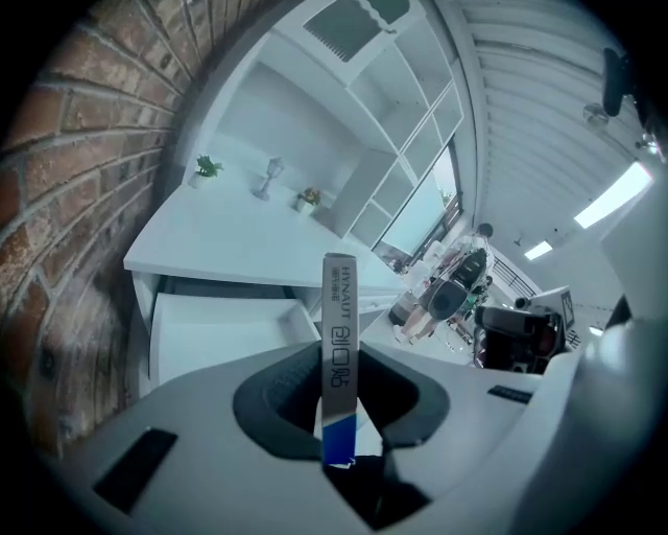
Operator: Find the depth of the box at (339, 308). Answer in millimeters. Format: JSON
Robot: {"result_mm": 96}
Operator: Please identify which of the spot at pixel (303, 247) and the spot at pixel (334, 150) is nearest the camera. Format: JSON
Robot: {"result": "spot at pixel (303, 247)"}
Operator: Estimate depth: the drawer at (219, 328). Answer in millimeters. Format: JSON
Robot: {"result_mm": 309}
